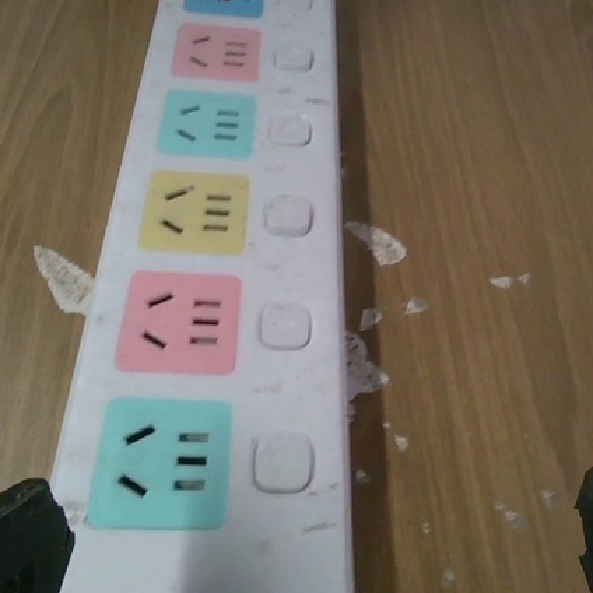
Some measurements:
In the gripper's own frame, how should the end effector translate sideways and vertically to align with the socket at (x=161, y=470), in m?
left 0.042 meters, down 0.026 meters
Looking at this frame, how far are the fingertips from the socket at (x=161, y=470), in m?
about 0.063 meters
